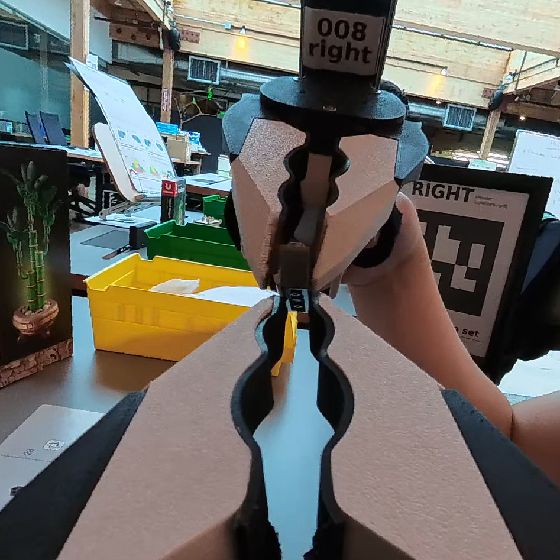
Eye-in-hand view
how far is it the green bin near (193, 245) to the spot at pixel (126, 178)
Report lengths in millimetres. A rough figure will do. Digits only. 628
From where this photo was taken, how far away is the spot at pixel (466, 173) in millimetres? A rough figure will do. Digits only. 725
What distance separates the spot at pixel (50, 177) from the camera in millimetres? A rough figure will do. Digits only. 578
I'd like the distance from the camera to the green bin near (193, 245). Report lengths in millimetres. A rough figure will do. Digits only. 958
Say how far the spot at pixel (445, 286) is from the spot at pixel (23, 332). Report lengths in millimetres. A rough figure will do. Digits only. 610
